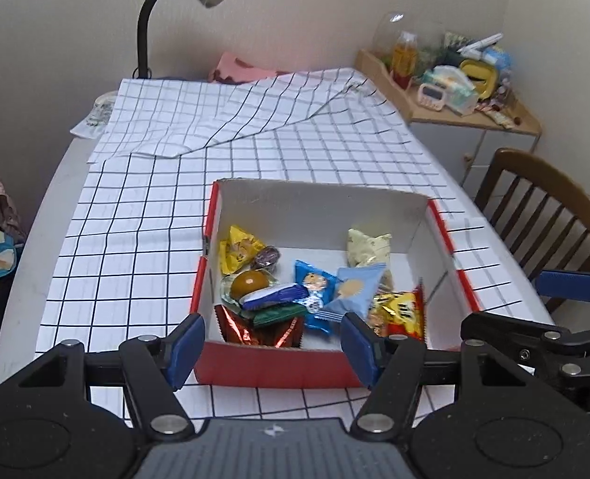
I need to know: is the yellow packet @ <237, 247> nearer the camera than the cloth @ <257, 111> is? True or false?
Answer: True
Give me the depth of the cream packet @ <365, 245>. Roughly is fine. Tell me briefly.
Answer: From the lens, the cream packet @ <365, 245> is about 0.45 m away.
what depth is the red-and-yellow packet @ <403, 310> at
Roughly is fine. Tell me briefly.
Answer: Seen from the camera, the red-and-yellow packet @ <403, 310> lies at a depth of 0.36 m.
